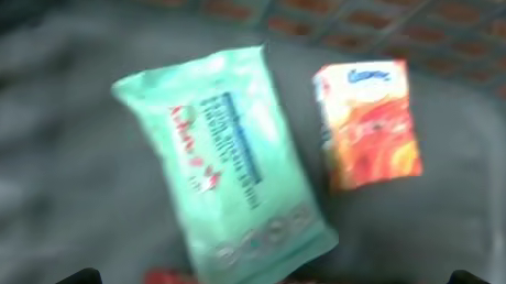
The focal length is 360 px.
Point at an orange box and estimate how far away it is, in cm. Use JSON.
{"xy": [370, 142], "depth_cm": 20.6}
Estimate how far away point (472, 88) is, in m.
0.270
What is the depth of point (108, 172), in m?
0.185
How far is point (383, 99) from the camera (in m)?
0.211
